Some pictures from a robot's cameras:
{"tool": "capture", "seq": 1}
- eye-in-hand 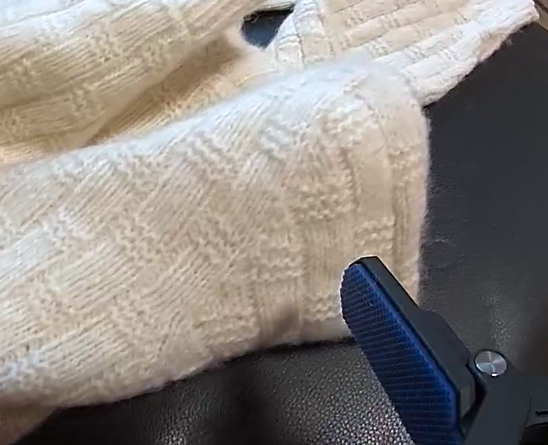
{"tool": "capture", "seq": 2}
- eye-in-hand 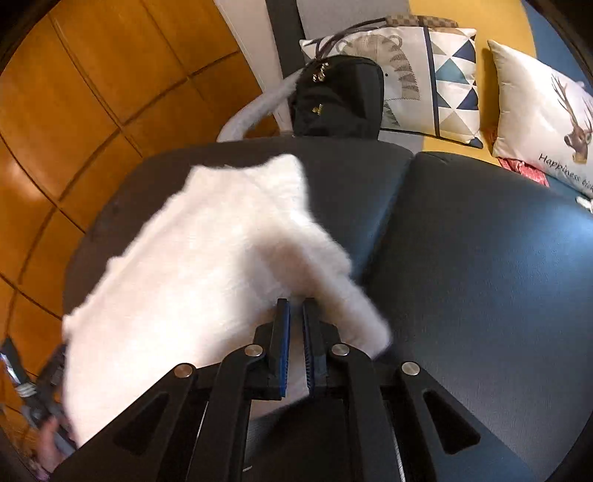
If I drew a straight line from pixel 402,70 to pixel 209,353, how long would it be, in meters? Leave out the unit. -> 0.629
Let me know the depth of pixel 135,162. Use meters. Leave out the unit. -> 0.702
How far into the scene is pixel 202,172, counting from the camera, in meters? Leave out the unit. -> 0.243
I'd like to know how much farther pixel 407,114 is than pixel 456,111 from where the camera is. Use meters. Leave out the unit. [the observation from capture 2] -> 0.086
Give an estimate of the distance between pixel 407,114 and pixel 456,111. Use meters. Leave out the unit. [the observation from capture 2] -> 0.131
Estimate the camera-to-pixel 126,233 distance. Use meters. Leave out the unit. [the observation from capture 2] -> 0.347
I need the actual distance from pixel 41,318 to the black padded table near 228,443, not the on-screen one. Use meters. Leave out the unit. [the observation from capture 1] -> 0.089
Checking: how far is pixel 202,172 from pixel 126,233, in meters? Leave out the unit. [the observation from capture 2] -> 0.239
